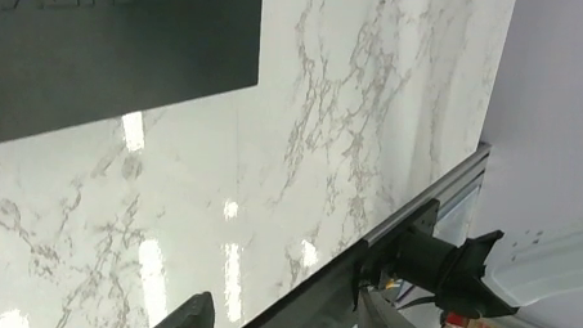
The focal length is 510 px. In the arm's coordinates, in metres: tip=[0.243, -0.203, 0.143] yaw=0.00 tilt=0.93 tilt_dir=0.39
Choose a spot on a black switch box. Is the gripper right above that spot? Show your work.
Black switch box: pixel (21, 30)
Going straight down, the gripper lands at: (43, 174)
Offset right in the image ~ -0.006 m
Offset up in the image ~ 0.064 m
Image right, in the arm's axes = (cos(yaw), sin(yaw)) = (cos(0.00), sin(0.00)) = (1.000, 0.000)
Image up, in the arm's axes = (-sin(yaw), cos(yaw)) = (0.000, 1.000)
Move = offset right * image right + offset up * image up = -0.006 * (1.000, 0.000) + 0.064 * (0.000, 1.000) = (-0.006, 0.064) m
New position = tip + move = (0.243, -0.203) + (-0.006, 0.064) = (0.237, -0.139) m
Length of the move = sqrt((-0.006)**2 + 0.064**2) = 0.064 m
Lined up (within 0.02 m)? 0.064 >= 0.02, so no
